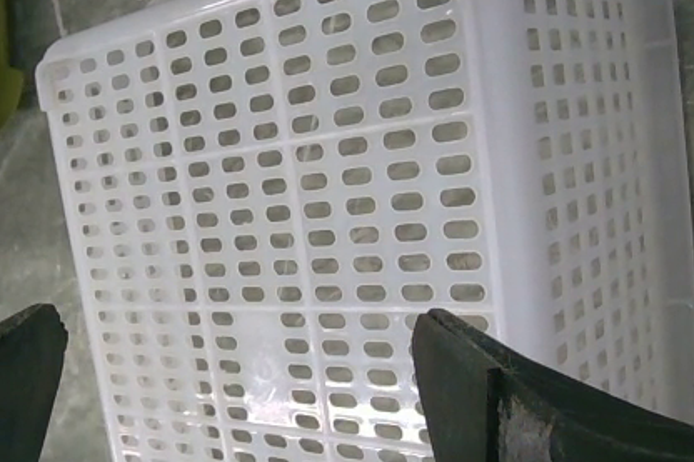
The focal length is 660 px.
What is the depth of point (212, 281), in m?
0.247
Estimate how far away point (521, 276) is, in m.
0.185
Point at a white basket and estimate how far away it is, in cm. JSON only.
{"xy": [407, 110], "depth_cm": 19.5}
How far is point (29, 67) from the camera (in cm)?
43.2
